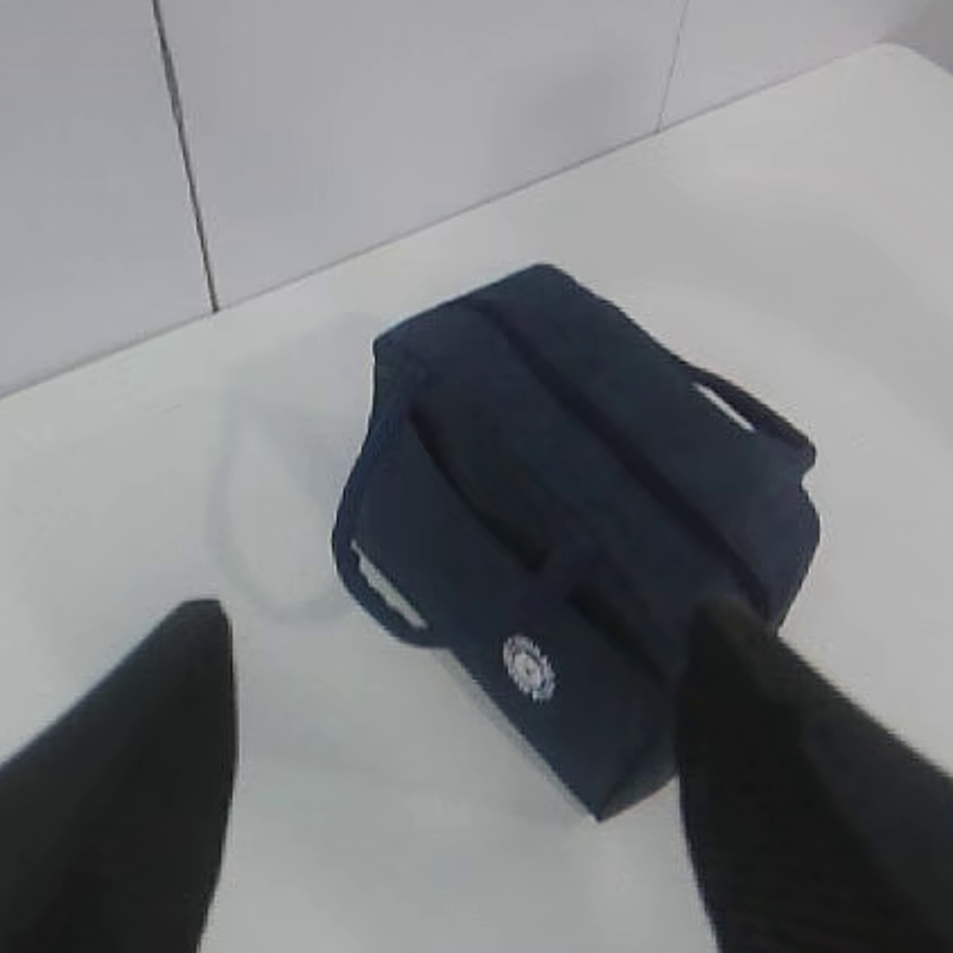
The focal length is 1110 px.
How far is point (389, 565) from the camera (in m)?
0.559
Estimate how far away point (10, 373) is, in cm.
69.8
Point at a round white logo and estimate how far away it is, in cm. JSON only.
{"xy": [529, 667], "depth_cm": 48.7}
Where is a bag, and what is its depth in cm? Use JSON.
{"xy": [558, 493], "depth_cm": 45.1}
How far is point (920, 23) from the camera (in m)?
1.023
